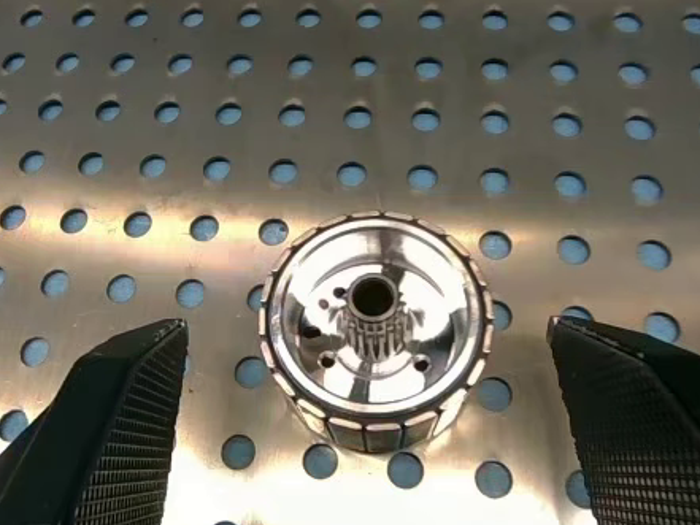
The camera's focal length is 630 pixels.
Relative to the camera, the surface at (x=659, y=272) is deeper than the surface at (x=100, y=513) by 73mm.
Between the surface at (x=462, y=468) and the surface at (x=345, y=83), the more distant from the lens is the surface at (x=345, y=83).
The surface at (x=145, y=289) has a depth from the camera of 135mm.
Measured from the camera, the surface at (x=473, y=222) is 141mm away.
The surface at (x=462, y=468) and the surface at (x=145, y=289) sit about 75mm from each other.
